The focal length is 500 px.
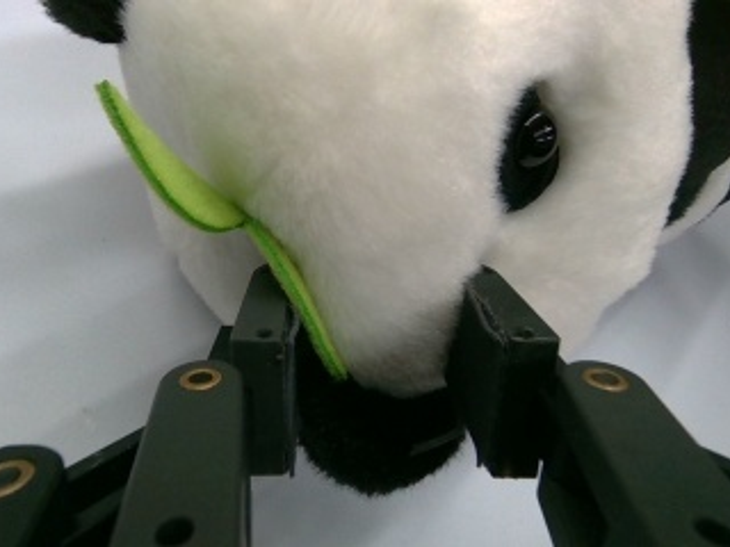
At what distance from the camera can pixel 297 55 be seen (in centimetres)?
9.5

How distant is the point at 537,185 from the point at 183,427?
89mm

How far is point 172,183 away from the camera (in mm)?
78

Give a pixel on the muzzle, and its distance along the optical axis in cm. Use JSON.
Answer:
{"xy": [382, 377], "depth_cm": 9.7}

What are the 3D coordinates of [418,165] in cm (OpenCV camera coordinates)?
(1.1, -2.2, 10.3)

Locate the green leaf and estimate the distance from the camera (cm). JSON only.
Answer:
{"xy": [188, 190], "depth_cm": 8.1}

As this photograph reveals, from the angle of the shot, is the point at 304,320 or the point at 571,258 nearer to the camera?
the point at 304,320

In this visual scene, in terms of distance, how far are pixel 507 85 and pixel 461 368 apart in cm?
5.9

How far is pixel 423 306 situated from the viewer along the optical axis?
93 millimetres

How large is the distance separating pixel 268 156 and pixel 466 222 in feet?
0.12

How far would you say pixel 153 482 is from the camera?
52 mm

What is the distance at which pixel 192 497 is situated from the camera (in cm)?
5.0

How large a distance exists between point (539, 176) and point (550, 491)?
0.07 metres

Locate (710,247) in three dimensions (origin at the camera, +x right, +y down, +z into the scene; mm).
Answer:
(196, -15, 294)

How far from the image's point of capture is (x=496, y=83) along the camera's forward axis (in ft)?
0.34

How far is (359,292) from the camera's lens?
3.52 inches

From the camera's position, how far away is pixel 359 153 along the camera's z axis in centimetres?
10.1

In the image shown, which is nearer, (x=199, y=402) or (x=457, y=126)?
(x=199, y=402)

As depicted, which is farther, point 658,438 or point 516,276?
point 516,276
